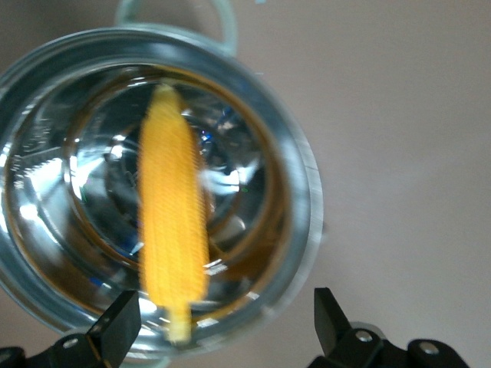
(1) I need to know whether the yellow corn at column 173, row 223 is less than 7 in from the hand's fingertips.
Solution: Yes
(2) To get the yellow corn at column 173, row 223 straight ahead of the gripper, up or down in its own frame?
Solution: Up
